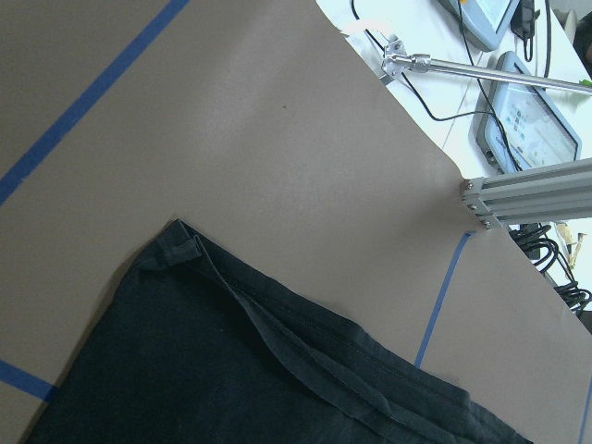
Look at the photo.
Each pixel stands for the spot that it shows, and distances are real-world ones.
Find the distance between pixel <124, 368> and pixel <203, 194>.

138 mm

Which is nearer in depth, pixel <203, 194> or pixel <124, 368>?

pixel <124, 368>

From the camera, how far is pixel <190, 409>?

313 mm

